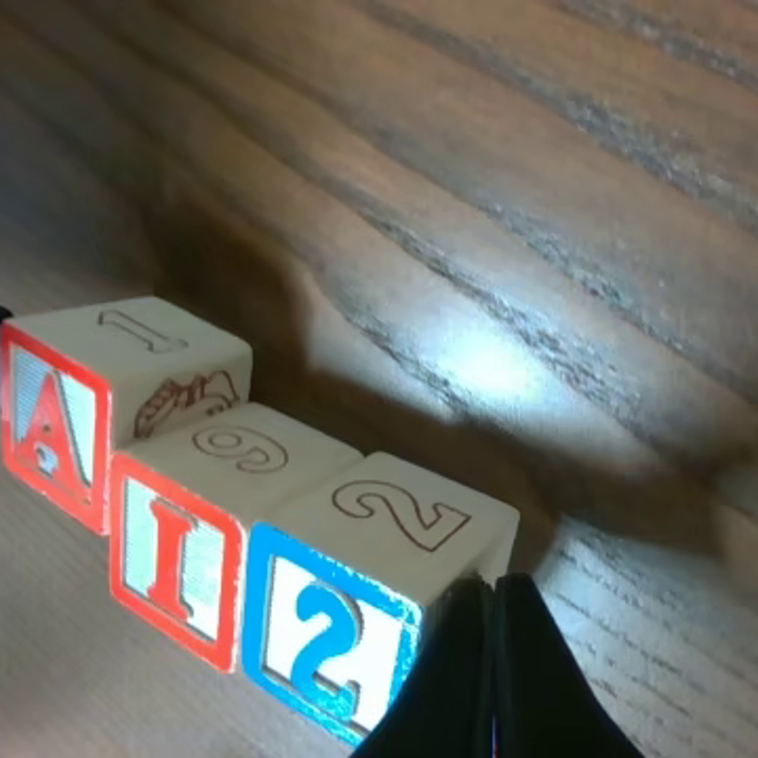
Input: If I drew a straight line from the block at (x=118, y=369) to the cube at (x=361, y=550), how long would it be? Tell me briefly.
Output: Close to 5.0cm.
Input: The cube at (x=361, y=550) length? Tell me briefly.
Output: Somewhere around 4.1cm.
